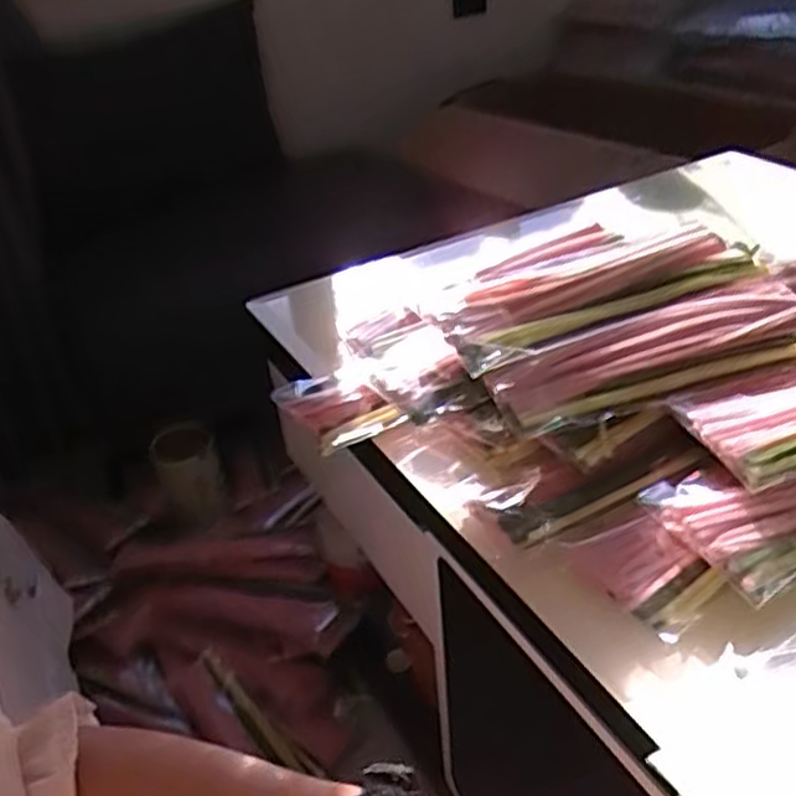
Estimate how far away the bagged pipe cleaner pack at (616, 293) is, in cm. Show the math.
Edge pixels: (460, 357), (750, 249)
True size: about 25.4 cm
Size in pixels = sqrt((750 - 460)^2 + (357 - 249)^2) = 309 px
Focal length: about 810 px
Depth = focal length * true size / size in pixels = 810 * 25.4 / 309 = 66.6 cm
